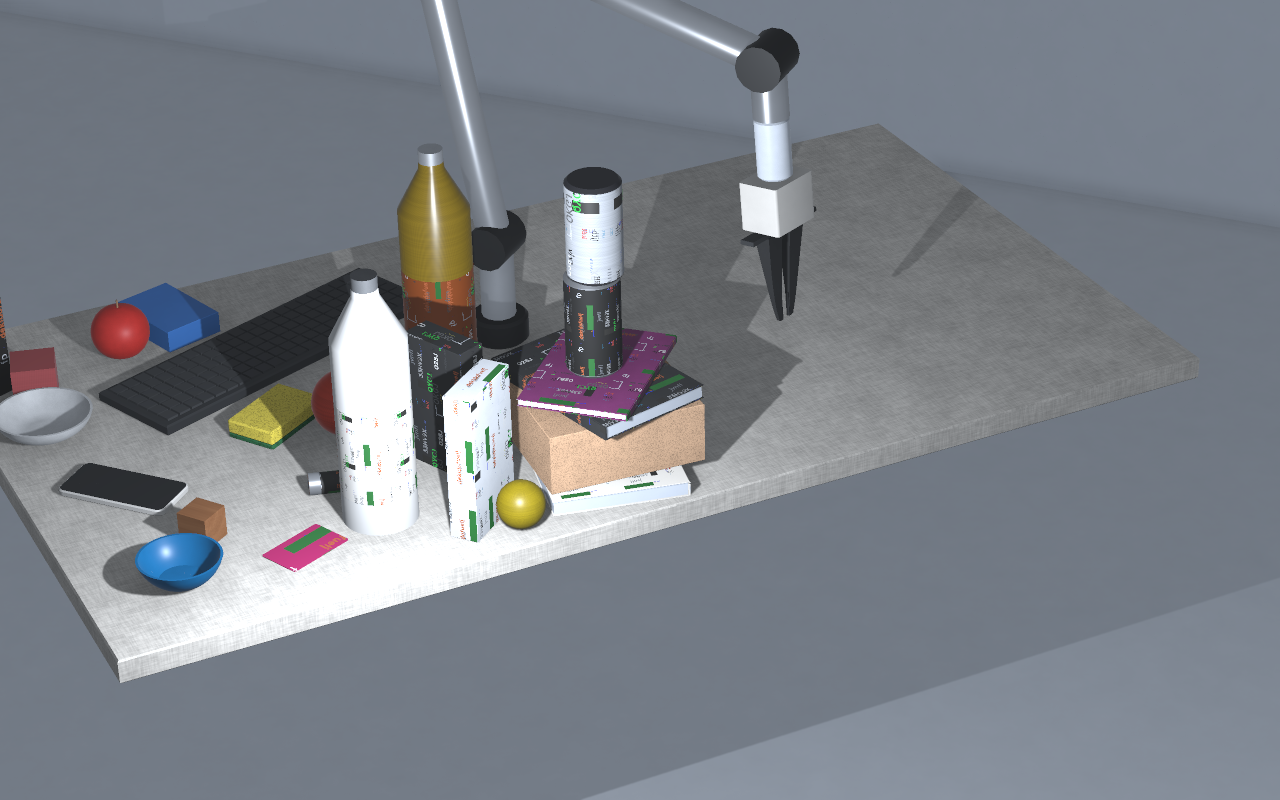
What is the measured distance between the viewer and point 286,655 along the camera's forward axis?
4.923 m

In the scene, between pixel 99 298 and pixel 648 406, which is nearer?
pixel 648 406

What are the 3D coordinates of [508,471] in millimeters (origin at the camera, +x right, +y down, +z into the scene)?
(-150, 82, 3491)

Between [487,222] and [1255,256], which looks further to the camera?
[1255,256]

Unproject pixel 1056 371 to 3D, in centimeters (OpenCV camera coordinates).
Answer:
(51.3, -3.5, 376.6)

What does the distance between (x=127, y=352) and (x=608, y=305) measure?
689mm

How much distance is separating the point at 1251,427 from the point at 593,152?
5.552 ft

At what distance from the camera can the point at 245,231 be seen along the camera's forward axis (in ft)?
20.471

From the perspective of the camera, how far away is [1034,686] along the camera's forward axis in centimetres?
480.7

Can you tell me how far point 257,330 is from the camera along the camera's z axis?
152.10 inches

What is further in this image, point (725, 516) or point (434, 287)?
point (725, 516)

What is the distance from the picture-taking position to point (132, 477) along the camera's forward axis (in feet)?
11.733

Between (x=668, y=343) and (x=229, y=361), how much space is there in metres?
0.578

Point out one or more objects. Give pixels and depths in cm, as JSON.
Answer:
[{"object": "block", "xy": [33, 369], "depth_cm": 371.2}, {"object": "card", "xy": [305, 547], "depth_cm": 345.1}]

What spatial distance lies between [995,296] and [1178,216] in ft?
7.790

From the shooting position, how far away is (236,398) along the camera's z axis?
12.263 ft

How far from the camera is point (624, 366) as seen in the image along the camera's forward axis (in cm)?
355.2

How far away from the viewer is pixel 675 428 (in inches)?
138.81
